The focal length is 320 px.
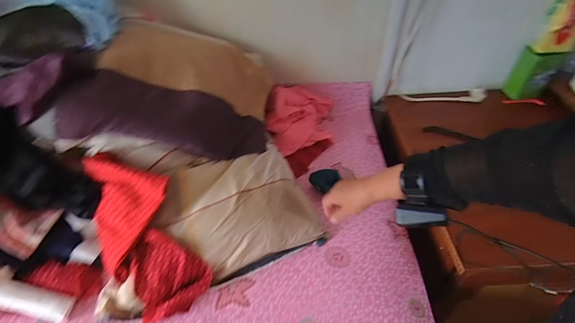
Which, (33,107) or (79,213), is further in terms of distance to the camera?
(79,213)

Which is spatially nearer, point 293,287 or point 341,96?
point 293,287

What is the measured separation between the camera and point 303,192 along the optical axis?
2.381 ft

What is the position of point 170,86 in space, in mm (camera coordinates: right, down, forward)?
(-250, -160, 677)

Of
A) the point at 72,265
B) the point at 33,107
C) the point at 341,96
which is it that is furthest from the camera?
the point at 341,96

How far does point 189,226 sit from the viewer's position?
57.5 centimetres

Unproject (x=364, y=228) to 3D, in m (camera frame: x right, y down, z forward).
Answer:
(0.164, 0.144, 0.679)

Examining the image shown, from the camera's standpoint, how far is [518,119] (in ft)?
2.99

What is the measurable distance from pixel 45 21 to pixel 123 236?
1.408 feet

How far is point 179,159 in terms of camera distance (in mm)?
634

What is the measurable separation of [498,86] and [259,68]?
2.362ft

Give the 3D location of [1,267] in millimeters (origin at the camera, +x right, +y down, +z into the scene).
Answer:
(-509, 189, 564)

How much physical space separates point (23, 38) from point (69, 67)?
0.357ft

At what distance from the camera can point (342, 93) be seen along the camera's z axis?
943 millimetres

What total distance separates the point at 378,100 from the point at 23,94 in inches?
33.12

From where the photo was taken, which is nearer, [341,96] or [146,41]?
[146,41]

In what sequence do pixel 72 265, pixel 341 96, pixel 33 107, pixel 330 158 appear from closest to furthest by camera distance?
pixel 33 107
pixel 72 265
pixel 330 158
pixel 341 96

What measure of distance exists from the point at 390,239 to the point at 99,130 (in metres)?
0.62

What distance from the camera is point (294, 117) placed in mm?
850

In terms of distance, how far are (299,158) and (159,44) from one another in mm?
407

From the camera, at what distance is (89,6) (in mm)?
622

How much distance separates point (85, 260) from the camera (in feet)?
2.03

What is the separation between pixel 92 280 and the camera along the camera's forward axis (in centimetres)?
60.4
